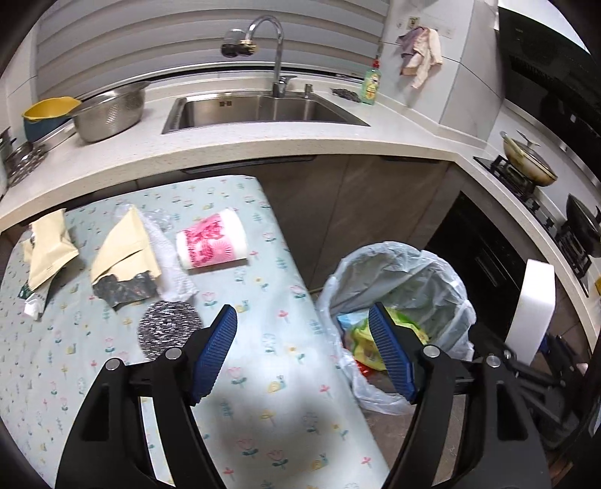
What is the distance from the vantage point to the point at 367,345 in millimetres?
386

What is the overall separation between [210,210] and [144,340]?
23.7 cm

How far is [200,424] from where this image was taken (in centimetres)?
15.8

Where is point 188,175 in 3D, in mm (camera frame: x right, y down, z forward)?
(-227, -139, 411)

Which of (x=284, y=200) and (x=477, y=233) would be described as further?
(x=477, y=233)

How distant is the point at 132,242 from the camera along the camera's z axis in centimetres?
20.3

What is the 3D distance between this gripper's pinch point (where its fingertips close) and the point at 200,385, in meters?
0.075

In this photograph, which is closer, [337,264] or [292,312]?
[292,312]

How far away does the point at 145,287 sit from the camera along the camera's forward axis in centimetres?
21.5

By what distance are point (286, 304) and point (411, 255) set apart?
21.7 cm

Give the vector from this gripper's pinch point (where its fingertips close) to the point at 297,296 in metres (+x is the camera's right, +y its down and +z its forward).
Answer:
(-0.005, 0.028, 0.147)

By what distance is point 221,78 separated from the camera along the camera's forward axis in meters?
0.708

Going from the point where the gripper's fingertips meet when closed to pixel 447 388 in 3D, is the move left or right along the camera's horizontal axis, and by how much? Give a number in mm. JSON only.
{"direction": "right", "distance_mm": 48}

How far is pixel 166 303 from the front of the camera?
8.27 inches

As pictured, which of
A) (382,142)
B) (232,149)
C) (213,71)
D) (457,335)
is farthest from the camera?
(213,71)

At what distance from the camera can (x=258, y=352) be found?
222 millimetres

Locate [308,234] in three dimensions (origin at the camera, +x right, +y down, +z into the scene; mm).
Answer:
(21, -31, 720)

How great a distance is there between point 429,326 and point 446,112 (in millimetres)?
837

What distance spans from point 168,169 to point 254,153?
0.576 ft

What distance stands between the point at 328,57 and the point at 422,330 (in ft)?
3.719

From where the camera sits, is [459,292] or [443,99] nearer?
[459,292]

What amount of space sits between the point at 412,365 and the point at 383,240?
949 millimetres

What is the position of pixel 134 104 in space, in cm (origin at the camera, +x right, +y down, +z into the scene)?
(-44.1, -36.9, 40.6)

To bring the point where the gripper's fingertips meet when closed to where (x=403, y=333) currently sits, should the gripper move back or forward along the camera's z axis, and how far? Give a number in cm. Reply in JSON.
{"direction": "back", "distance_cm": 4.2}

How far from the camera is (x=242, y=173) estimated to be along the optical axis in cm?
46.5

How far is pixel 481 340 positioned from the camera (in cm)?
12.9

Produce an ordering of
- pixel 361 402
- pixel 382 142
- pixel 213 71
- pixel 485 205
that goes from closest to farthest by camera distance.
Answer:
pixel 361 402, pixel 382 142, pixel 485 205, pixel 213 71
